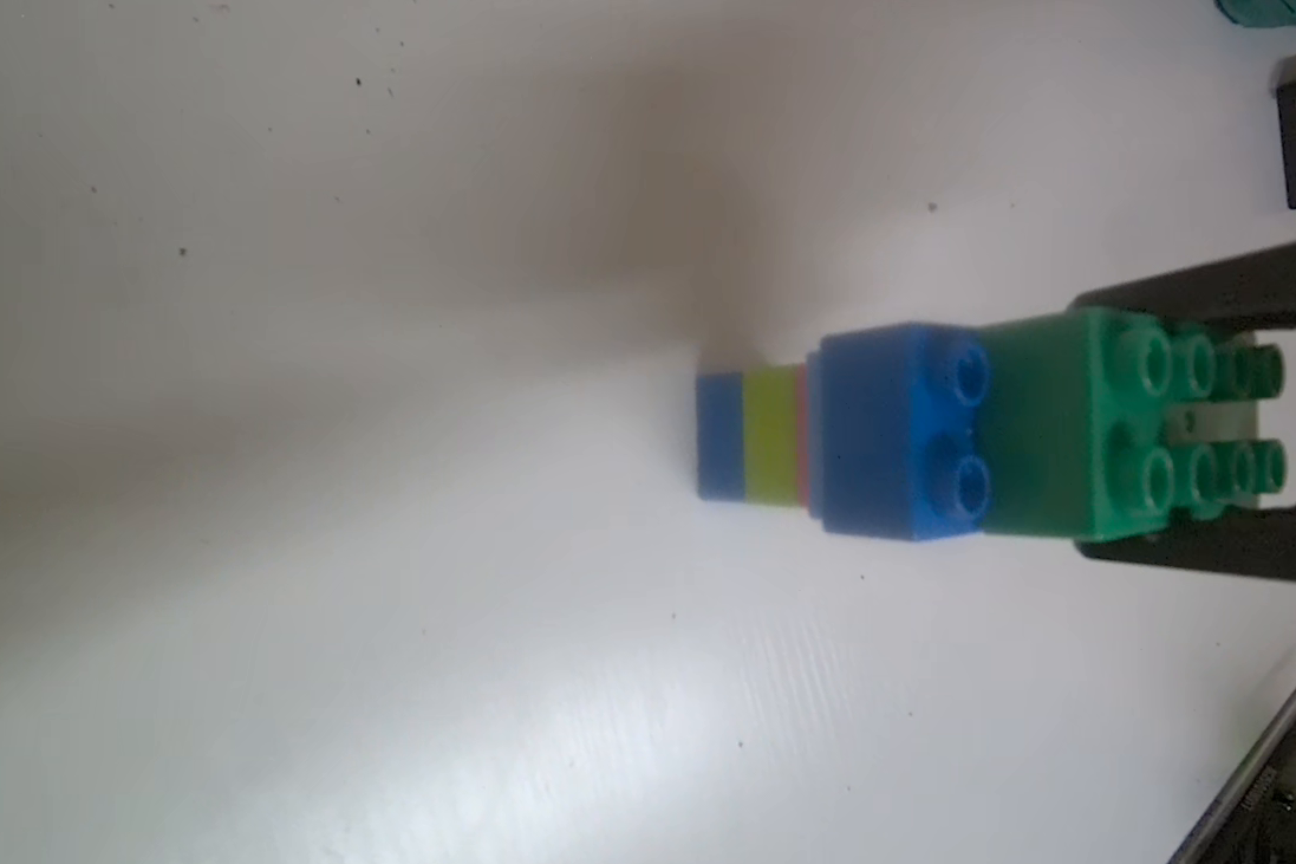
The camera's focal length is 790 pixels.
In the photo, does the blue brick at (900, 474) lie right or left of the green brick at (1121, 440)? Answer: left
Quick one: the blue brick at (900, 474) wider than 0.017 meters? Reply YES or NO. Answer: YES
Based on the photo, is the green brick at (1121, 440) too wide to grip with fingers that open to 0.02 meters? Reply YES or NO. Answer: YES
